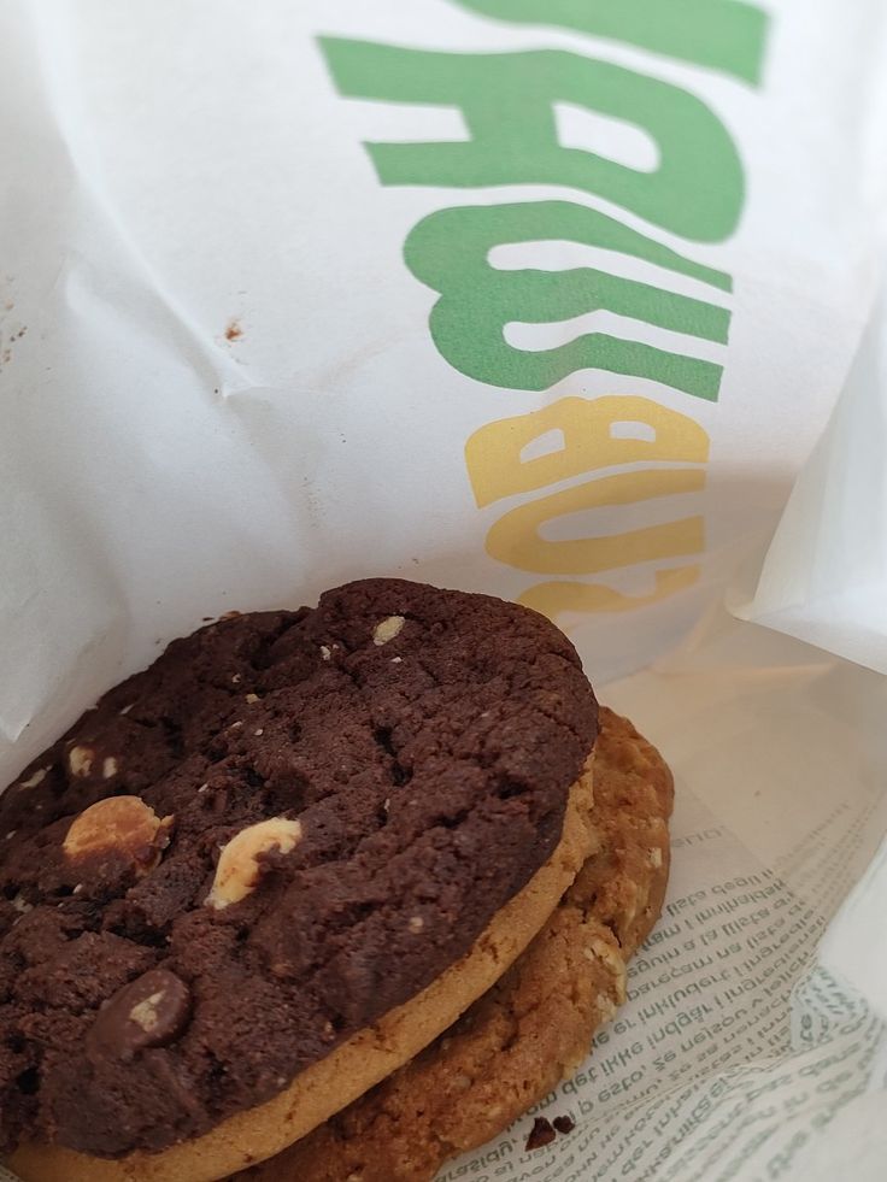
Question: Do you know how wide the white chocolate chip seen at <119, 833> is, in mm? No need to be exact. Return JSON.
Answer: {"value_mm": 13}

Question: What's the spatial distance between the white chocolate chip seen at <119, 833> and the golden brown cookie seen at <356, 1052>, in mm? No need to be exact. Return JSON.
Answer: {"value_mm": 44}

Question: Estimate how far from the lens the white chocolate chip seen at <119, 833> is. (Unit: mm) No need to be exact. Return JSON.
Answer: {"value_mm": 240}

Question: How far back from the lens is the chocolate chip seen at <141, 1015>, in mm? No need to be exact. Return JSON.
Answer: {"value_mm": 214}

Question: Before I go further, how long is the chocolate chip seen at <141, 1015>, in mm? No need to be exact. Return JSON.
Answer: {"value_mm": 14}

